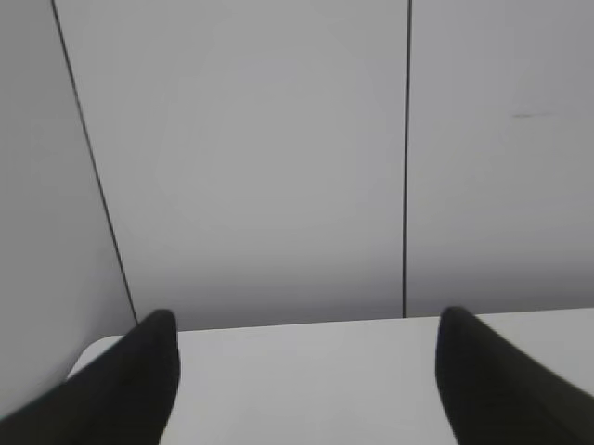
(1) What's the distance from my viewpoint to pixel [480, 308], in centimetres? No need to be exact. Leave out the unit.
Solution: 66
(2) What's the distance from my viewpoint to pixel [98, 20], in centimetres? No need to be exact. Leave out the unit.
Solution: 54
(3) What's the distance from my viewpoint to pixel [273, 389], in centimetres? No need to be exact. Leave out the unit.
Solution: 47
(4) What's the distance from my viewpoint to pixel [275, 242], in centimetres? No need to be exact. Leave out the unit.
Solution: 64
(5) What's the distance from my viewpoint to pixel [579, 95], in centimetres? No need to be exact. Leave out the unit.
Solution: 55
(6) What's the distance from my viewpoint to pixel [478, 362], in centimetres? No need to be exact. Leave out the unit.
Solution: 9
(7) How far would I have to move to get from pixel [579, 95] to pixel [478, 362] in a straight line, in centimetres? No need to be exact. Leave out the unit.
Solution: 57
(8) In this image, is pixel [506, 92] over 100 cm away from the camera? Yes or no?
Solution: No
